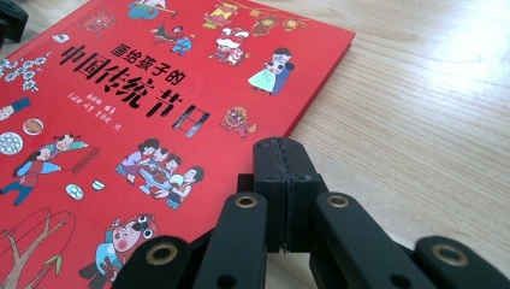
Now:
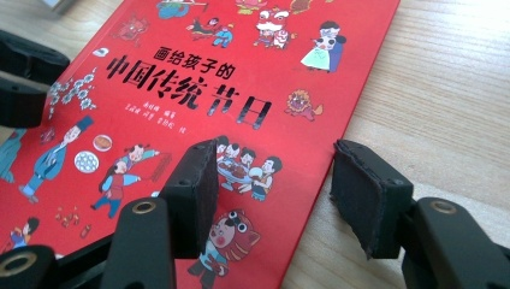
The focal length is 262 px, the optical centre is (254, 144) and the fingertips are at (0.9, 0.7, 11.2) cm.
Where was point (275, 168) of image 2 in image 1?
[196, 179]
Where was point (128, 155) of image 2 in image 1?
[55, 143]
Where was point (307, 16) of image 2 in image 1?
[264, 40]
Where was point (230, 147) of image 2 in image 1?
[158, 151]
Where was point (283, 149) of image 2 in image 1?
[208, 161]
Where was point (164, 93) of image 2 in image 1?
[110, 88]
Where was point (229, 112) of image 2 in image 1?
[167, 117]
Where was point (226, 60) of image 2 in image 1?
[179, 67]
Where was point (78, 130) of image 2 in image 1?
[12, 110]
